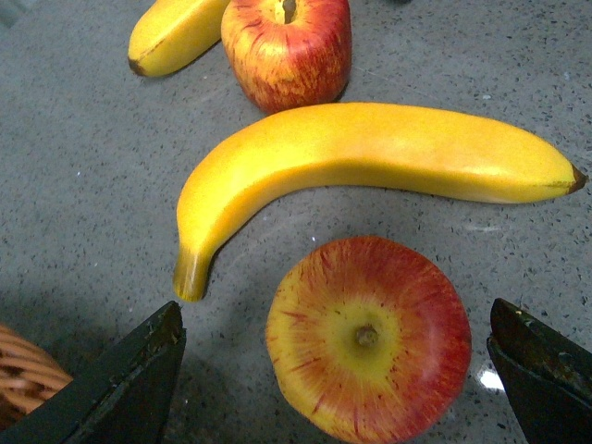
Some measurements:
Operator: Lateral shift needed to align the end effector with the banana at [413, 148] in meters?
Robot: Right 0.043 m.
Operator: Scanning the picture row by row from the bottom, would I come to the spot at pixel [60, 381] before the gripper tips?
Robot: Yes.
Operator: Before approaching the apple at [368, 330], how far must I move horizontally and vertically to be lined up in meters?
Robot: Right 0.014 m, then down 0.015 m.
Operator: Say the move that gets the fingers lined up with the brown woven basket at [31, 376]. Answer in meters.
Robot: Left 0.103 m, then down 0.042 m.
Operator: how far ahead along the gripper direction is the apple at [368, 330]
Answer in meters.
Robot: 0.006 m.
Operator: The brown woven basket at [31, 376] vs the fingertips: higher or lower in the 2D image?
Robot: Lower.
